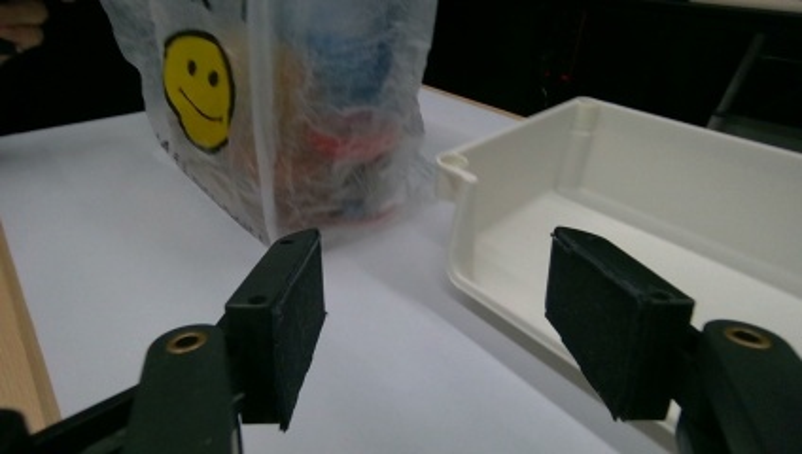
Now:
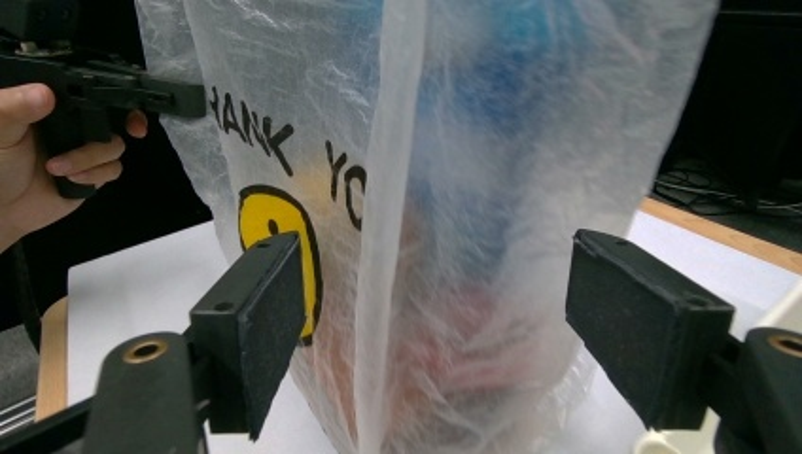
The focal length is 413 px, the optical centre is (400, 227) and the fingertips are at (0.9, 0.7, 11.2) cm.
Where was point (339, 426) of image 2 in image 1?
[250, 203]
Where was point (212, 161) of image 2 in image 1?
[142, 24]
